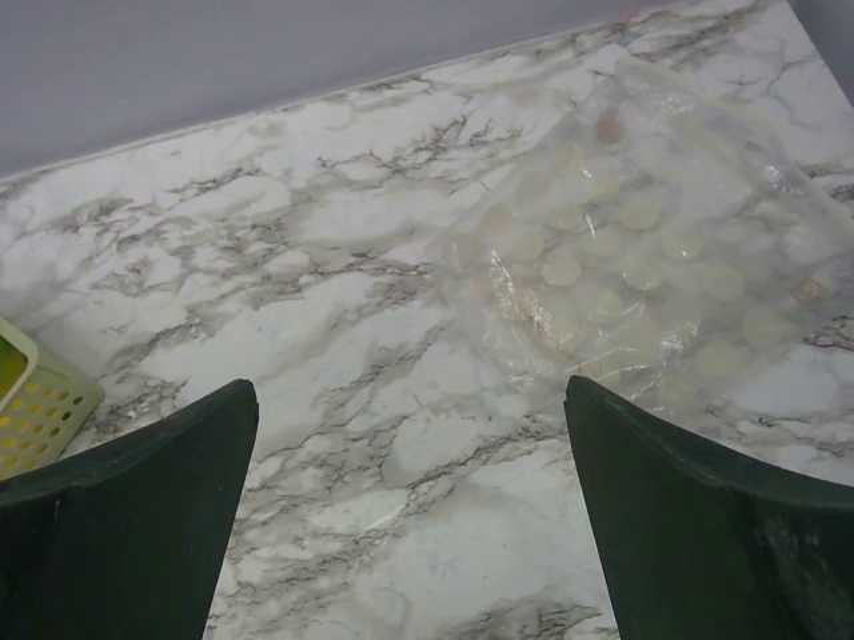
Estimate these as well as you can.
Project the fingertip-to-zip-top bag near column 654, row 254 vector onto the approach axis: how long is it?
=> 22.5 centimetres.
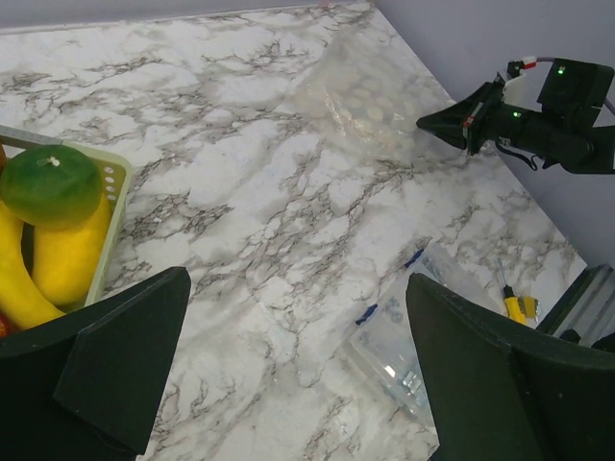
Project the fingertip-to-pale yellow-green lattice basket near column 115, row 187 vector onto the approach axis: how long is it?
=> 18.9 centimetres.
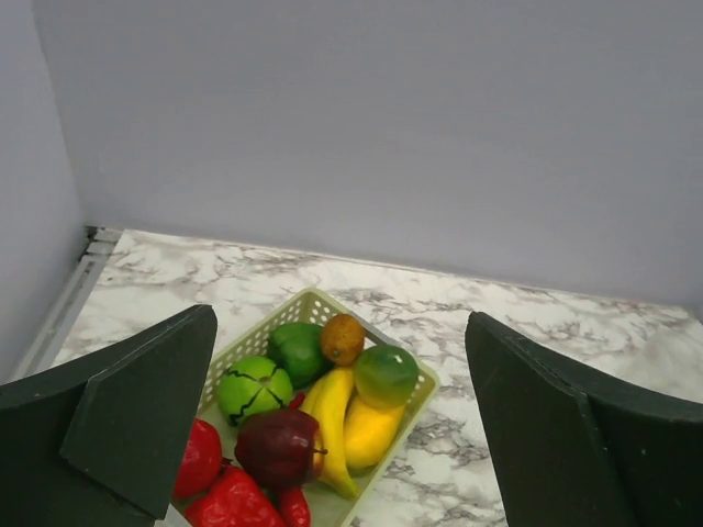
Project the fingertip-to-food near column 319, row 413 vector onto the approach axis: how long is it?
=> 9.3 centimetres.
